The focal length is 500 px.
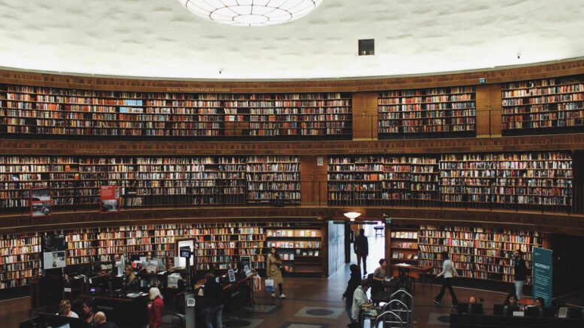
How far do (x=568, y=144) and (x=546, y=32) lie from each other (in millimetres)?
2702

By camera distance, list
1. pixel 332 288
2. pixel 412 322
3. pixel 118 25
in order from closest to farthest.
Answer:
pixel 412 322, pixel 118 25, pixel 332 288

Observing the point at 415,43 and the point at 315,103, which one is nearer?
the point at 415,43

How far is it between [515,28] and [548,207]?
4.71 m

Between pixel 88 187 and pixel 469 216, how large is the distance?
10.1 metres

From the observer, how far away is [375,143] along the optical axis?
45.8ft

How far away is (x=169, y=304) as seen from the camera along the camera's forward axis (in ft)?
38.3

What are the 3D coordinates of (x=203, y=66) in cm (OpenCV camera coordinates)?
(-243, -270, 1384)

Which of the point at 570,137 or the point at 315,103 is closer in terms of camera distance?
the point at 570,137

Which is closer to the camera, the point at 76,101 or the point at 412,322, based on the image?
the point at 412,322

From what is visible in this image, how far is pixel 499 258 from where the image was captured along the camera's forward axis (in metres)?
12.8

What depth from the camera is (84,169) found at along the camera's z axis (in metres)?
13.8

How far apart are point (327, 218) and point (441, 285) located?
11.7 feet

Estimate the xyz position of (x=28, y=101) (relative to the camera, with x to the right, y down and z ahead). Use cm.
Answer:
(-678, -161, 1301)

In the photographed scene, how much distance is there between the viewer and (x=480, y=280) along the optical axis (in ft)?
42.8

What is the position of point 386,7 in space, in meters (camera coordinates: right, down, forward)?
(1.76, -2.91, 9.30)

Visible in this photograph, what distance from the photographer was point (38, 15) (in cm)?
954

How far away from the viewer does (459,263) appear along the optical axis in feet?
43.6

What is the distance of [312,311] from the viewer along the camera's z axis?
10770 mm

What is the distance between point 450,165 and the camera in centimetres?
1367

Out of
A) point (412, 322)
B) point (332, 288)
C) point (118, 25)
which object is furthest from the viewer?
point (332, 288)

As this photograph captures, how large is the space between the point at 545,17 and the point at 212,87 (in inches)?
342

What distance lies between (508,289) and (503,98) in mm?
4875
